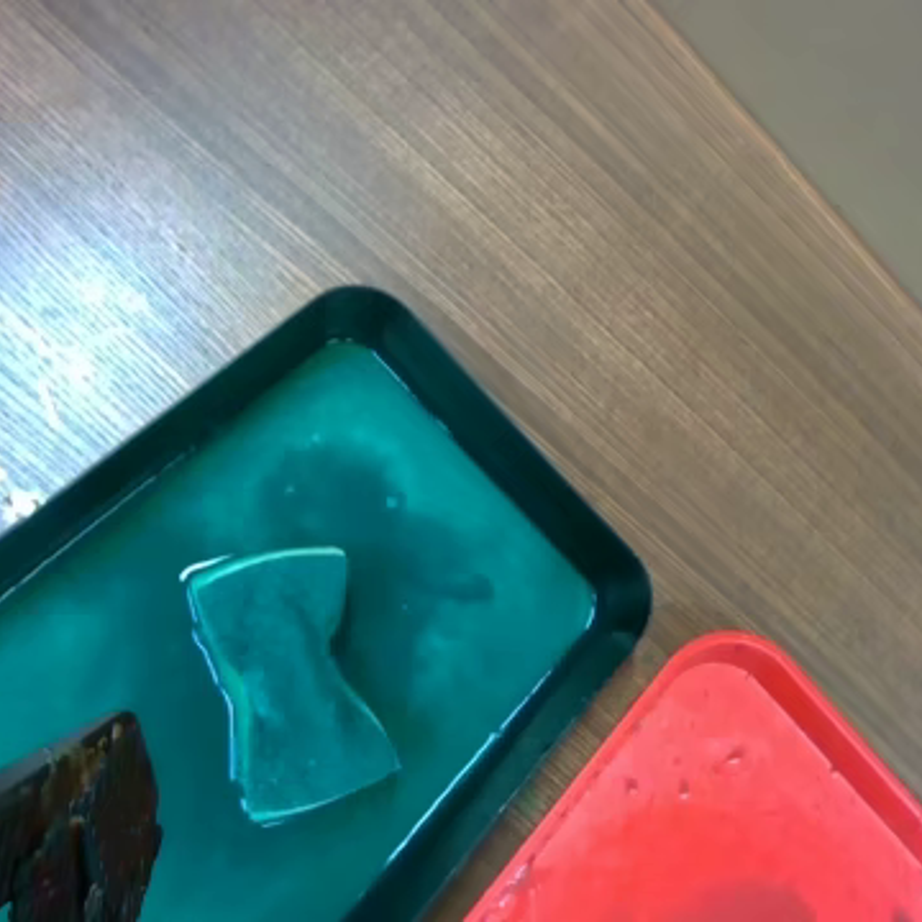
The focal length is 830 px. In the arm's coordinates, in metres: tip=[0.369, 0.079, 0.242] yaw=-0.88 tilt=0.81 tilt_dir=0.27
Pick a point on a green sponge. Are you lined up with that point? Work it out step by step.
Green sponge: pixel (311, 751)
Going straight down, the gripper lands at: (318, 709)
Error right in the picture ~ -0.001 m
Error up in the picture ~ -0.014 m
Picture right, in the arm's axes = (cos(yaw), sin(yaw)) = (cos(-0.88), sin(-0.88)) = (0.637, -0.771)
Picture up, in the arm's axes = (-sin(yaw), cos(yaw)) = (0.771, 0.637)
Move = error right * picture right + error up * picture up = -0.001 * (0.637, -0.771) + (-0.014) * (0.771, 0.637) = (-0.011, -0.008) m
New position = tip + move = (0.369, 0.079) + (-0.011, -0.008) = (0.358, 0.071) m
Length of the move = sqrt((-0.011)**2 + (-0.008)**2) = 0.014 m
Lined up (within 0.02 m)? 0.014 < 0.02, so yes
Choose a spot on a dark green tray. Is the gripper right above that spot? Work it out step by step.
Dark green tray: pixel (487, 567)
Going straight down, the gripper lands at: (318, 709)
Error right in the picture ~ 0.069 m
Error up in the picture ~ 0.058 m
Picture right, in the arm's axes = (cos(yaw), sin(yaw)) = (cos(-0.88), sin(-0.88)) = (0.637, -0.771)
Picture up, in the arm's axes = (-sin(yaw), cos(yaw)) = (0.771, 0.637)
Move = error right * picture right + error up * picture up = 0.069 * (0.637, -0.771) + 0.058 * (0.771, 0.637) = (0.089, -0.016) m
New position = tip + move = (0.369, 0.079) + (0.089, -0.016) = (0.458, 0.063) m
Length of the move = sqrt(0.089**2 + (-0.016)**2) = 0.090 m
Lined up (within 0.02 m)? 0.090 >= 0.02, so no
